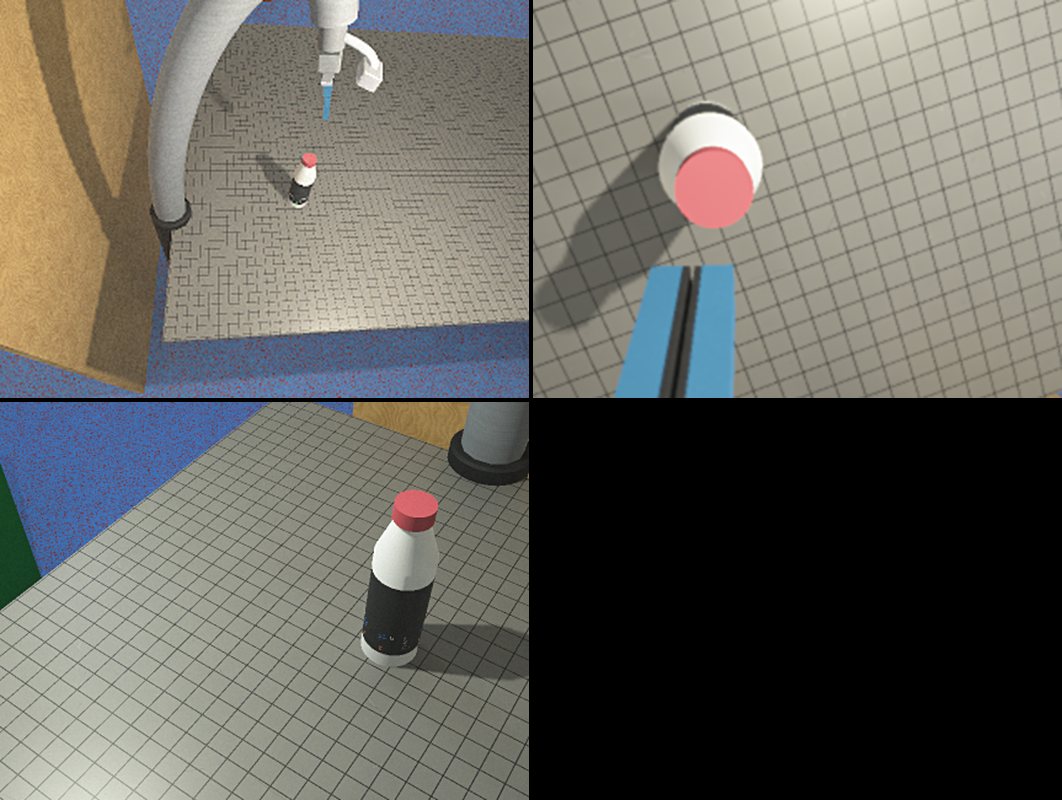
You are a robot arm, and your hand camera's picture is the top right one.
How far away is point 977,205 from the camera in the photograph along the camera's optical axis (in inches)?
15.57

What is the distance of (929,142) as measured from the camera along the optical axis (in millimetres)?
377

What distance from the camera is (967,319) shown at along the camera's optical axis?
417mm

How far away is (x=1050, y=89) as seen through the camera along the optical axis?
1.260ft

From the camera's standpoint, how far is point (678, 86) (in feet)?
1.099

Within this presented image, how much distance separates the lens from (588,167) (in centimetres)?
33.6

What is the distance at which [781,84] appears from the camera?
347mm

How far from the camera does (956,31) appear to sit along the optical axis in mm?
361

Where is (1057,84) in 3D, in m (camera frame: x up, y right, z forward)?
(0.081, 0.181, 0.384)

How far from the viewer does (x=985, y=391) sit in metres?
0.436
